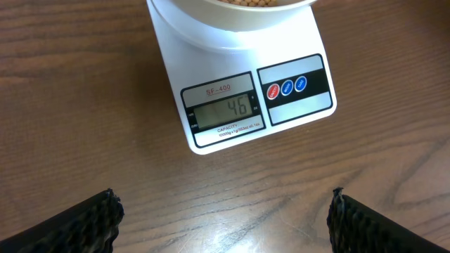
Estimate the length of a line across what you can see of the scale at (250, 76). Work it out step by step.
True size ≈ 14.9 cm
Opposite edges: (169, 79), (319, 35)
Size in the image = √((319 - 169)² + (79 - 35)²) = 156 px
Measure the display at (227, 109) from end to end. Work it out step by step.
True size ≈ 5.1 cm
Opposite edges: (196, 119), (250, 103)
Size in the image = √((250 - 196)² + (119 - 103)²) = 56 px
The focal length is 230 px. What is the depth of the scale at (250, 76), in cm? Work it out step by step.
Distance from the camera = focal length × true size / size in the image = 230 × 14.9 / 156 = 22.0 cm
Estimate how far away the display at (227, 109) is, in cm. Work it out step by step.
Distance from the camera = focal length × true size / size in the image = 230 × 5.1 / 56 = 20.9 cm
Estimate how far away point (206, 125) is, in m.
0.205
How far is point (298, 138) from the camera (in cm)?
23.3
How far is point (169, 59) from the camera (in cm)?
20.0
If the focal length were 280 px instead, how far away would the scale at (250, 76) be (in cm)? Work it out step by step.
Distance from the camera = focal length × true size / size in the image = 280 × 14.9 / 156 = 26.7 cm
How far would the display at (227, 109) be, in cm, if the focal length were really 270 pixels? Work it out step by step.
Distance from the camera = focal length × true size / size in the image = 270 × 5.1 / 56 = 24.6 cm
